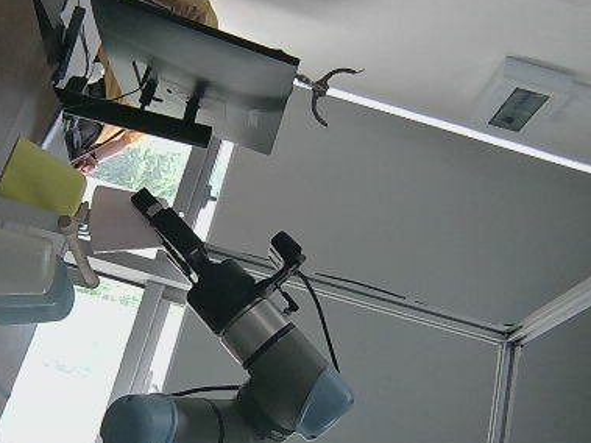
what is distance between the point at (307, 0) and the point at (432, 225)
(in meters) Leave out the unit.
0.98
the depth at the point at (318, 19) (meters)? Leave out the unit.
2.69
closest to cam between the point at (432, 225) and the point at (211, 290)?
point at (211, 290)
